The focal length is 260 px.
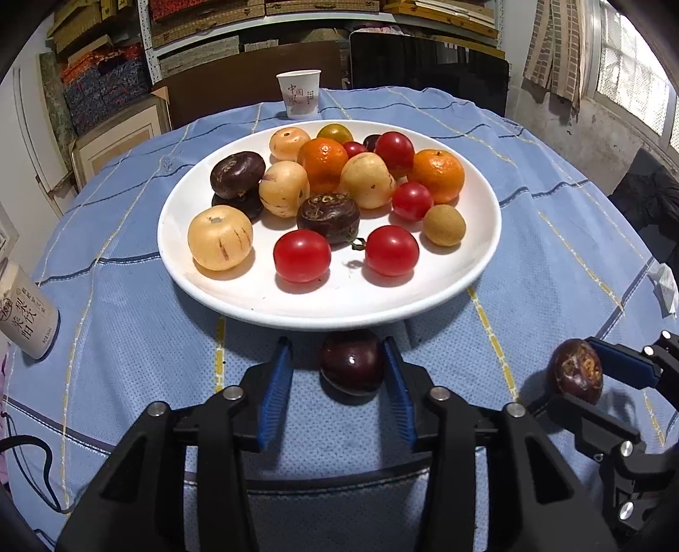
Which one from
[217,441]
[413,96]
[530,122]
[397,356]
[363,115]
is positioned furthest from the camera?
[530,122]

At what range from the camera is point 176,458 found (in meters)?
0.06

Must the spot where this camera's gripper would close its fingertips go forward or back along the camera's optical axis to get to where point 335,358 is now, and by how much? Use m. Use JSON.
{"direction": "back", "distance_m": 0.024}

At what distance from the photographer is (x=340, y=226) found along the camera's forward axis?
15.5 centimetres

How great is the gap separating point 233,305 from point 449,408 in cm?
9.4

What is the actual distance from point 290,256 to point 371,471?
11.4 centimetres

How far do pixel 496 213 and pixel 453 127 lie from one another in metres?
0.30

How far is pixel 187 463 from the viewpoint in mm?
92

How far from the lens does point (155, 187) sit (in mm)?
263

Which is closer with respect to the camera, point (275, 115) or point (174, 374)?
point (174, 374)

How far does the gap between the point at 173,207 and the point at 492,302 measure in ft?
0.78

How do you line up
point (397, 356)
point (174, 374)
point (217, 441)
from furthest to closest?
point (174, 374) → point (397, 356) → point (217, 441)

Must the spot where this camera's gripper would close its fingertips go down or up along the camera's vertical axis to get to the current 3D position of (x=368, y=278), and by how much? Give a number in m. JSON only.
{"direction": "up", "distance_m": 0.036}

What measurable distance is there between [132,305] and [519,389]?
0.865 feet

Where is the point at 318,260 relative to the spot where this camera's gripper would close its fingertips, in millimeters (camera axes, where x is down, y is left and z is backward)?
(-45, 9, -6)

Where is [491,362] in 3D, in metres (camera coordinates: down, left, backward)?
(0.047, -0.088, -0.124)

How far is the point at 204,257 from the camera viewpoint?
134 mm

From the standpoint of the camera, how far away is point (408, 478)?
3.59 inches

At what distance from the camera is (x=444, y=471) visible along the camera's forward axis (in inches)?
1.85

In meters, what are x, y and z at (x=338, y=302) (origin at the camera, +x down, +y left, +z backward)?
(0.012, -0.001, -0.139)

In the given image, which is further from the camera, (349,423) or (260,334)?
(260,334)

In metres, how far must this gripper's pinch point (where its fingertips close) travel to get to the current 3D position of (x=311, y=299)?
0.03

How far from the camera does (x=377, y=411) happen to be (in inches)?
4.48

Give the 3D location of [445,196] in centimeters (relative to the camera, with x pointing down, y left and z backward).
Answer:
(-6.4, -8.4, -17.9)

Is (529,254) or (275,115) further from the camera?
(275,115)

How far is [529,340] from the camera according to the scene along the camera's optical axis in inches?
5.03

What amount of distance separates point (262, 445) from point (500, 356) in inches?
5.21
